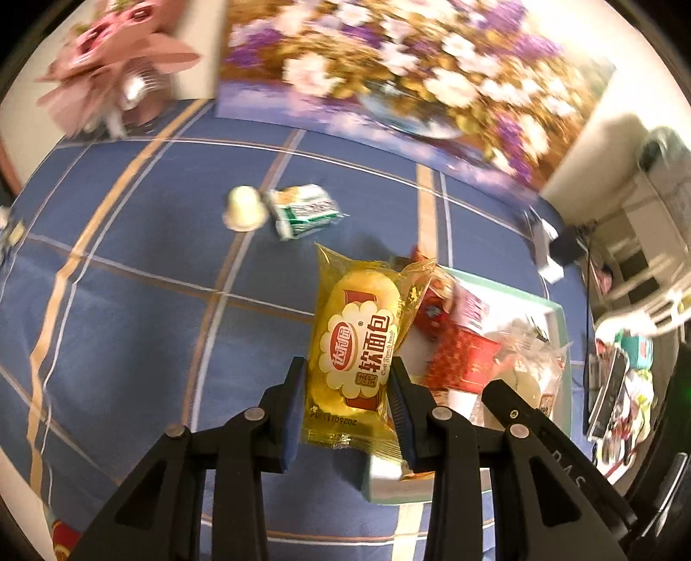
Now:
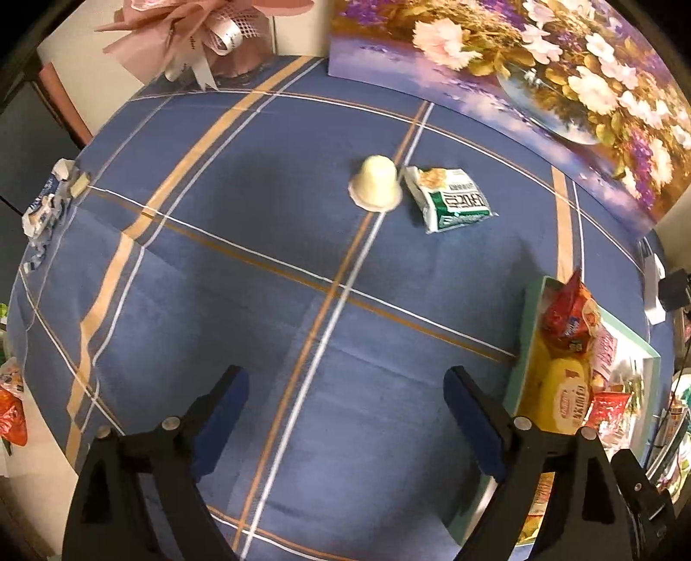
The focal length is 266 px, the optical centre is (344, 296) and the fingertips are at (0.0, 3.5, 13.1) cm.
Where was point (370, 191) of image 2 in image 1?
[238, 215]
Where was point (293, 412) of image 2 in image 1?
[196, 398]
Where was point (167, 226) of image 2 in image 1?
[92, 264]
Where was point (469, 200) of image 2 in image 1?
[318, 208]
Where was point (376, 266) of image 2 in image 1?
[247, 273]
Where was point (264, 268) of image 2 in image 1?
[165, 288]
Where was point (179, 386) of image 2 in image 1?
[114, 394]
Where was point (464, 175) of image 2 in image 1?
[317, 188]
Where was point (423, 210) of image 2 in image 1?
[276, 223]
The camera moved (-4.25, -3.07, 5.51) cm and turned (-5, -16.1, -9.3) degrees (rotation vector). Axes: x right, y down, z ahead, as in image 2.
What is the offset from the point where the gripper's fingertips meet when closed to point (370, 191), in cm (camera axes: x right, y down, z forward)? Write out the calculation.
Match in image 1: (238, 215)
Lens distortion: too large to triangulate
Depth ≈ 21.0 cm
Right of the camera ≈ 2.2 cm
Down from the camera ≈ -8.8 cm
Offset = (right, down, depth) − fingertips = (2.2, -8.8, 21.0) − (0.0, 3.5, 13.1) = (2.2, -12.3, 7.9) cm
Between the fingers? no
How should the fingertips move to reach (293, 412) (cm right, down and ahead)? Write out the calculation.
Match in image 1: (196, 398)
Lens distortion: noticeable, but triangulation still works here
Without the rotation = (196, 398) rotated by (5, 16.1, 9.3) degrees = (274, 347)
Parallax in y = 347 − 412 = -65 px
Pixels from centre = 347 − 296 = 51 px
Depth = (focal length × move down − pixels from centre × move ahead) / parallax = (266 × (-3.07) − 51 × 5.51) / (-65) = (-816.62 − 281.01) / (-65) = -1097.63 / (-65) = 16.9 cm
Right of the camera ≈ -3.6 cm
Down from the camera ≈ 8.1 cm
Offset = (right, down, depth) − fingertips = (-3.6, 8.1, 16.9) − (0.0, 3.5, 13.1) = (-3.6, 4.6, 3.8) cm
Between the fingers? no
